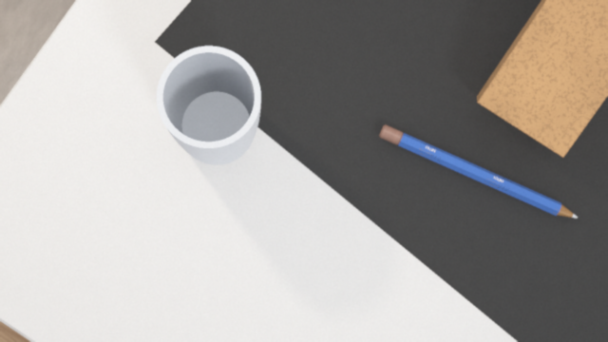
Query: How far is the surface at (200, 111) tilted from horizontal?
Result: 0°.
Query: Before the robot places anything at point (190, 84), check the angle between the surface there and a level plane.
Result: 87°.
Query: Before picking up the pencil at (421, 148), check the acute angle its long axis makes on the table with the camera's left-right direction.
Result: 24°.
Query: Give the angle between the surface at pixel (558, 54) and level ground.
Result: 22°.
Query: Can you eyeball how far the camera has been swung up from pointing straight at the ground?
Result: 8°.
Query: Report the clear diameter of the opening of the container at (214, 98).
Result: 2.2 in.
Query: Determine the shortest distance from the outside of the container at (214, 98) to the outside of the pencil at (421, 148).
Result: 3.4 in.
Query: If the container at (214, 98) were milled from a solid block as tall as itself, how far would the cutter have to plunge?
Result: 3.7 in.
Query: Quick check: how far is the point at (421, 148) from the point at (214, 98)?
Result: 5.9 in.
